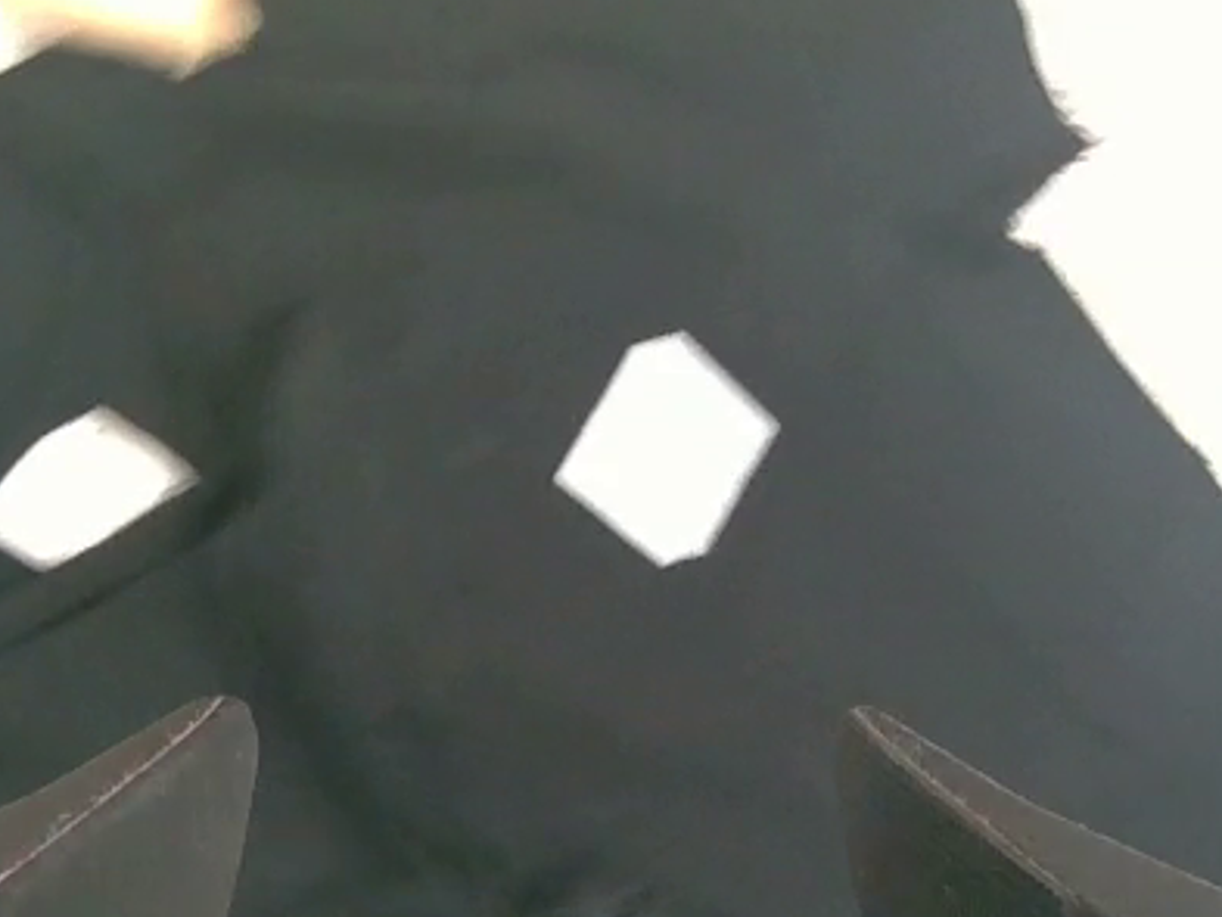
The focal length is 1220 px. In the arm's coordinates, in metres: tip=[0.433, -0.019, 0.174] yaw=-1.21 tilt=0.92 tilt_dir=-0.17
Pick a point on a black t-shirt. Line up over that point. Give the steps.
Black t-shirt: at (586, 91)
Where the gripper would land: (164, 590)
Gap right in the picture ≈ 0.114 m
Gap up in the picture ≈ 0.127 m
Picture right, in the arm's axes = (cos(yaw), sin(yaw)) = (cos(-1.21), sin(-1.21)) = (0.353, -0.936)
Picture up, in the arm's axes = (-sin(yaw), cos(yaw)) = (0.936, 0.353)
Move = gap right * picture right + gap up * picture up = 0.114 * (0.353, -0.936) + 0.127 * (0.936, 0.353) = (0.159, -0.062) m
New position = tip + move = (0.433, -0.019) + (0.159, -0.062) = (0.592, -0.081) m
Distance to move = sqrt(0.159^2 + (-0.062)^2) = 0.171 m
Lined up before moving (within 0.02 m)? 0.171 >= 0.02, so no
